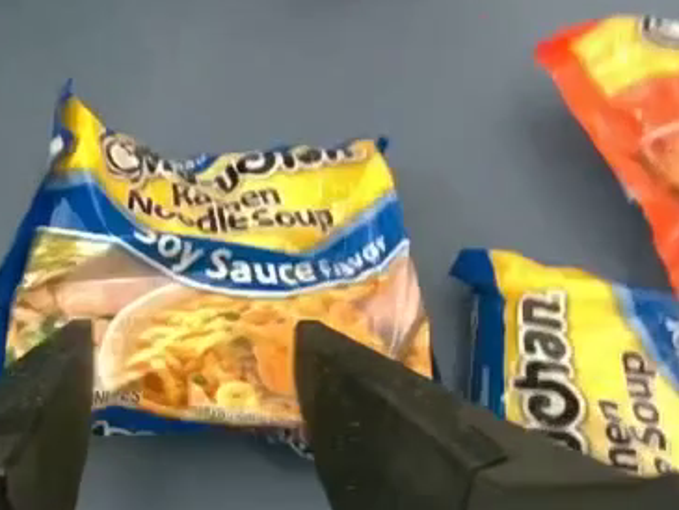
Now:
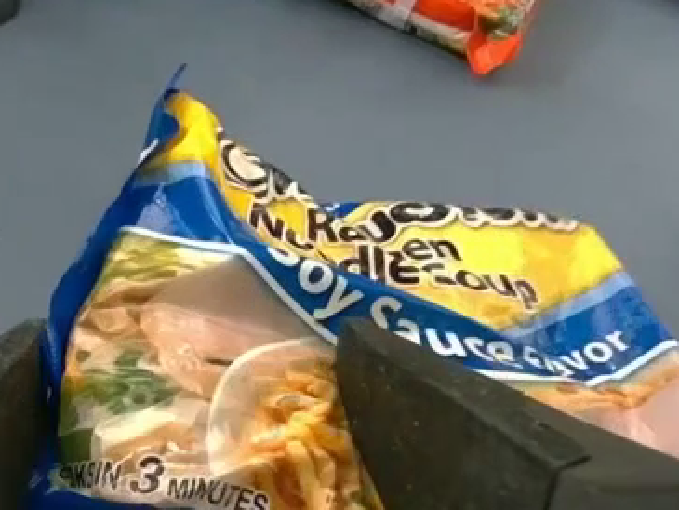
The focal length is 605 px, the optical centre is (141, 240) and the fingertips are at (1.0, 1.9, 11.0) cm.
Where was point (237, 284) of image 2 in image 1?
[117, 261]
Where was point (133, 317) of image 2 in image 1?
[51, 294]
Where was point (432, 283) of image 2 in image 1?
[257, 228]
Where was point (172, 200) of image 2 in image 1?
[71, 202]
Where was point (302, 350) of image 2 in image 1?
[164, 296]
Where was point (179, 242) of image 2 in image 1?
[78, 236]
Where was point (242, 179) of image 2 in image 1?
[122, 169]
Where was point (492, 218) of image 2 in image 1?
[304, 163]
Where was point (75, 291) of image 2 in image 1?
[10, 276]
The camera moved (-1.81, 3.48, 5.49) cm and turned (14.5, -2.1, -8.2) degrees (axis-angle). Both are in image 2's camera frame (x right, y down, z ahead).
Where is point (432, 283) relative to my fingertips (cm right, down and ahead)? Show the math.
Match in image 1: (257, 228)
Lens distortion: small
Without the rotation = (257, 228) rotated by (-14.5, 2.1, 8.2) degrees = (273, 403)
Shift in x = 273 − 432 = -159 px
Pixels from centre = 273 − 141 = 132 px
Depth = (focal length × move right − pixels from centre × move ahead) / shift = (605 × (-1.81) − 132 × 5.49) / (-159) = (-1095.05 − 724.68) / (-159) = -1819.73 / (-159) = 11.4 cm
Right of the camera = (x − centre x) × depth / focal length = (432 − 141) × 11.4 / 605 = 5.5 cm
Down from the camera = (y − centre y) × depth / focal length = (283 − 240) × 11.4 / 605 = 0.8 cm
Offset = (right, down, depth) − fingertips = (5.5, 0.8, 11.4) − (1.0, 1.9, 11.0) = (4.5, -1.1, 0.4) cm
Between the fingers? maybe
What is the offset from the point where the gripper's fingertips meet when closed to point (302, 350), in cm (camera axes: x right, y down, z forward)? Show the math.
Match in image 1: (164, 296)
Lens distortion: small
Without the rotation = (164, 296) rotated by (-14.5, 2.1, 8.2) degrees = (168, 462)
Shift in x = 168 − 302 = -134 px
Pixels from centre = 168 − 141 = 27 px
Depth = (focal length × move right − pixels from centre × move ahead) / shift = (605 × (-1.81) − 27 × 5.49) / (-134) = (-1095.05 − 148.23) / (-134) = -1243.28 / (-134) = 9.3 cm
Right of the camera = (x − centre x) × depth / focal length = (302 − 141) × 9.3 / 605 = 2.5 cm
Down from the camera = (y − centre y) × depth / focal length = (350 − 240) × 9.3 / 605 = 1.7 cm
Offset = (right, down, depth) − fingertips = (2.5, 1.7, 9.3) − (1.0, 1.9, 11.0) = (1.5, -0.2, -1.7) cm
Between the fingers? yes
